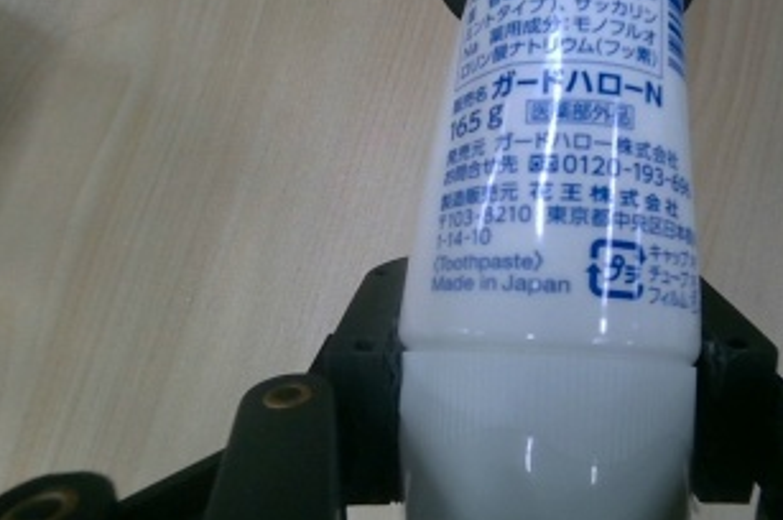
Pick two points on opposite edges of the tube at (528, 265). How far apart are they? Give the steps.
True size ~ 3.3 cm
Endpoints: (409, 265), (697, 265)
Size in pixels = 697 - 409 = 288 px
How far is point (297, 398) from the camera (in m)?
0.066
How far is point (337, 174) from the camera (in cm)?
15.8
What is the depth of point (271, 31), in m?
0.168
